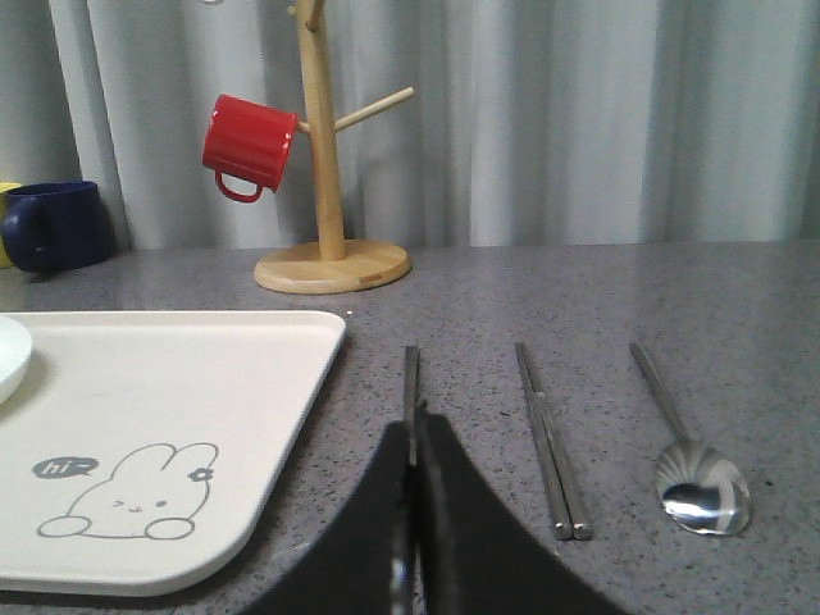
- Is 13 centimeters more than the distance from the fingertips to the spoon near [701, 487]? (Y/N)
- N
